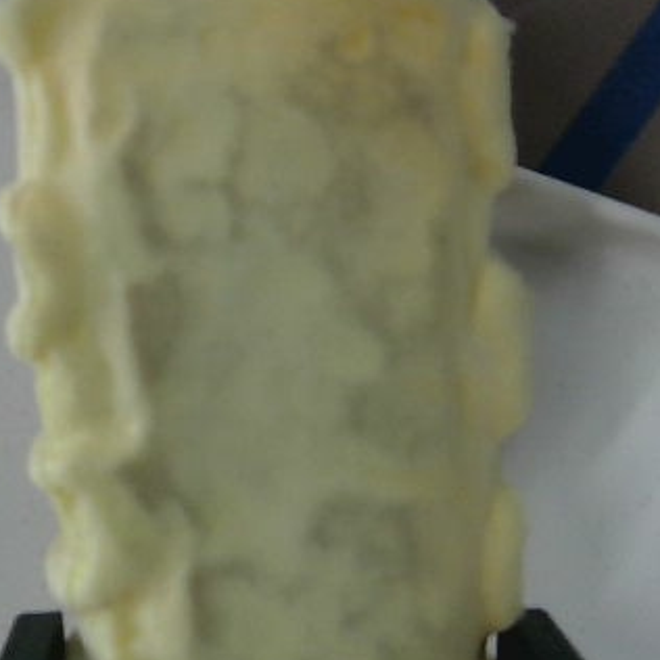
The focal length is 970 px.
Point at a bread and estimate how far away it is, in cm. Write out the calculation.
Pixel: (266, 324)
Edges: (10, 345), (523, 315)
Size in pixels = sqrt((523 - 10)^2 + (345 - 315)^2) = 514 px
Actual size: about 6.8 cm
Distance = focal length * actual size / size in pixels = 970 * 6.8 / 514 = 12.8 cm
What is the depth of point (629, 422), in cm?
16.0
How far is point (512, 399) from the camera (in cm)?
12.8
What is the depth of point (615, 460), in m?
0.161
